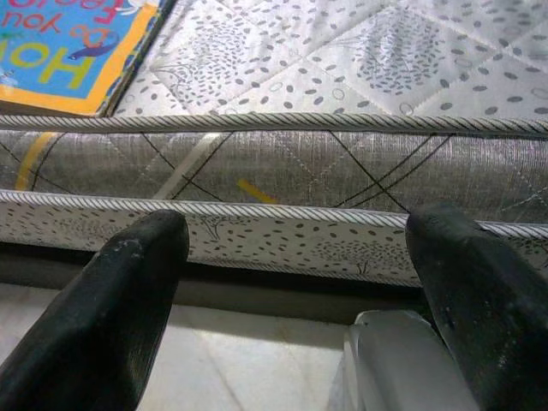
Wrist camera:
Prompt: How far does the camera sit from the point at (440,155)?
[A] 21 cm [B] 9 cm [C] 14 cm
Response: [A]

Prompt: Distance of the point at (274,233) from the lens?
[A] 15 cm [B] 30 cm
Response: [B]

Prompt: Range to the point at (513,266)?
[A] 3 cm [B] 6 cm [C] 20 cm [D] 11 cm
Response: [B]

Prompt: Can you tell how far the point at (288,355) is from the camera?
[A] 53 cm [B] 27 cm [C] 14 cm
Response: [A]

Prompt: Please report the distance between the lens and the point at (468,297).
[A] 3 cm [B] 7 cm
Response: [B]

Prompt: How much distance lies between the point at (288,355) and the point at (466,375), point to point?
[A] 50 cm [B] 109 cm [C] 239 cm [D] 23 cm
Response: [A]

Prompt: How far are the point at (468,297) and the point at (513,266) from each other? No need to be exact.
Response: 1 cm.

